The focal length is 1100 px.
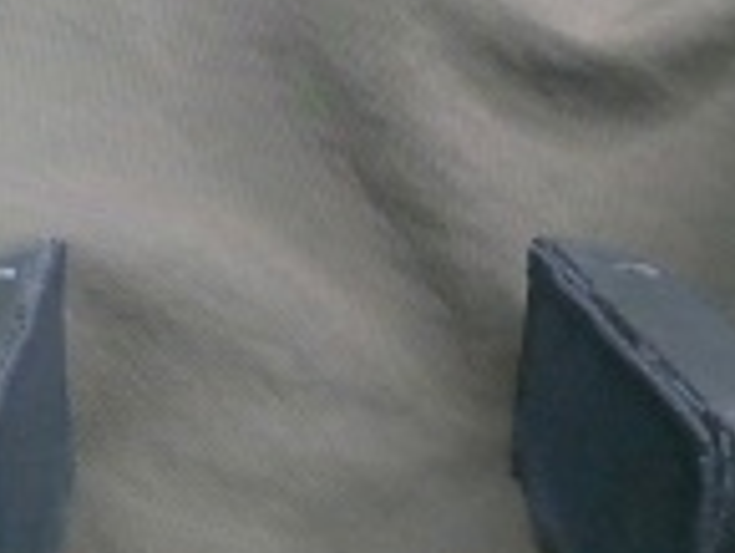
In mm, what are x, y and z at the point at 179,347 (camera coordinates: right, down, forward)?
(-24, 9, 136)

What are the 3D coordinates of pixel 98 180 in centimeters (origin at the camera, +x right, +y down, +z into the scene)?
(-3.6, -1.3, 14.5)

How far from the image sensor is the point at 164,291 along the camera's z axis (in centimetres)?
13.6

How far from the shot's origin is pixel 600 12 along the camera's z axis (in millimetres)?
156

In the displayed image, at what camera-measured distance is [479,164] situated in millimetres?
146

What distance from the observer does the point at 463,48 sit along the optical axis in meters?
0.15

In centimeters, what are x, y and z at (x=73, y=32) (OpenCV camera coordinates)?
(-4.3, -3.6, 15.6)

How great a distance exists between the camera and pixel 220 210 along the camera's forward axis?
0.14m

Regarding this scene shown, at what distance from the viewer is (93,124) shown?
15.0 cm

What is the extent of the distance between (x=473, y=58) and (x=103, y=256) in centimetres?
5.6

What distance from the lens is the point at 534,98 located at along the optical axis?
0.15 m

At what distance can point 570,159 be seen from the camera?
0.484ft

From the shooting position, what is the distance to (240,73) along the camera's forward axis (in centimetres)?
15.4

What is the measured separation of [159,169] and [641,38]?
66 millimetres
